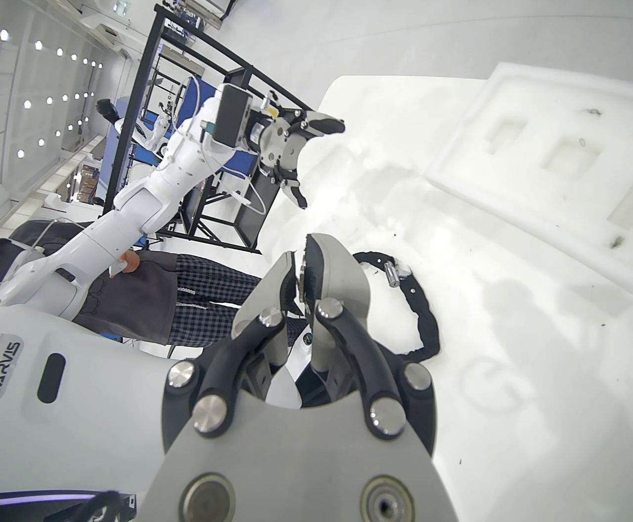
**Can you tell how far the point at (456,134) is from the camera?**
around 36.7 centimetres

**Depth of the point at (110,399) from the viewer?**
around 31.4 centimetres

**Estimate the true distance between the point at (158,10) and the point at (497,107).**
around 98.9 centimetres

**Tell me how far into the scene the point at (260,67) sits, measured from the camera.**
around 269.1 centimetres

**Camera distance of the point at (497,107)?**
around 32.8 centimetres

